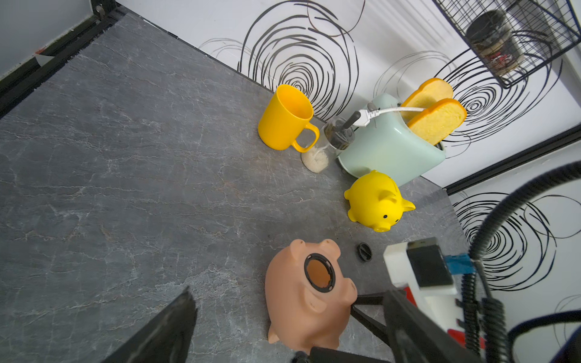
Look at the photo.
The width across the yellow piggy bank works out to 11 centimeters.
